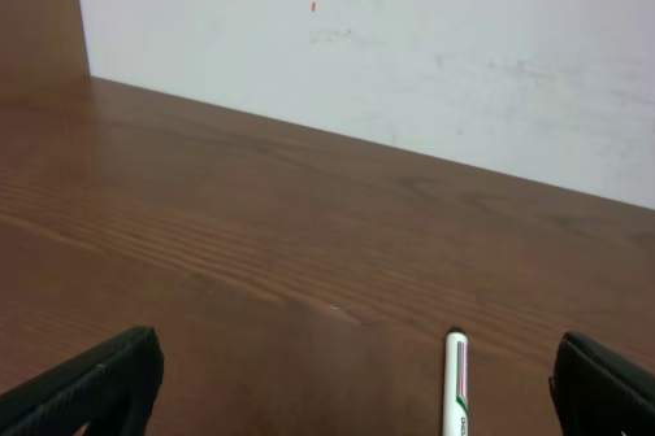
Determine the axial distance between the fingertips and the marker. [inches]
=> 7 in.
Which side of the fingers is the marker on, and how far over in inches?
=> Right by 3 in.
